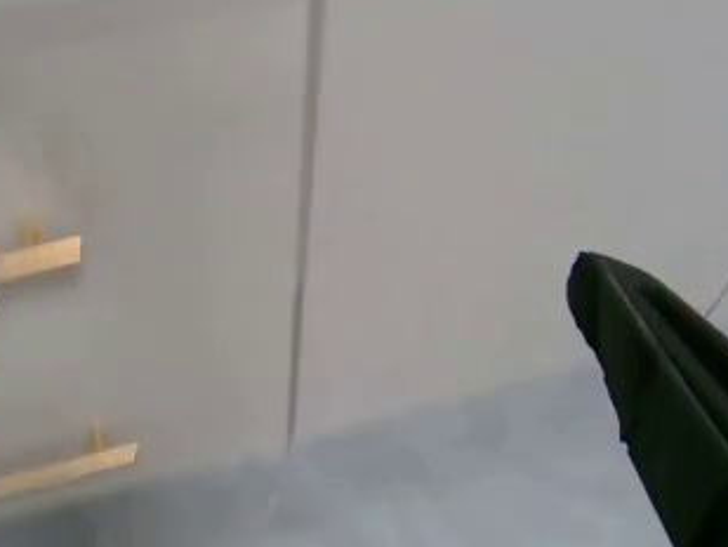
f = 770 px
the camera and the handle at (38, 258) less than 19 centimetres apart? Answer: No.
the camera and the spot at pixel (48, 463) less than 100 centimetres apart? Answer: Yes.
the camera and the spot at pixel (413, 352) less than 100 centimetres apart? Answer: Yes.
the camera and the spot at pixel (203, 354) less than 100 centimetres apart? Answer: Yes.
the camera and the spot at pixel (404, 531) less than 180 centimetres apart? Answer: Yes.
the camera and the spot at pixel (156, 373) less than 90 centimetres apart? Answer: Yes.
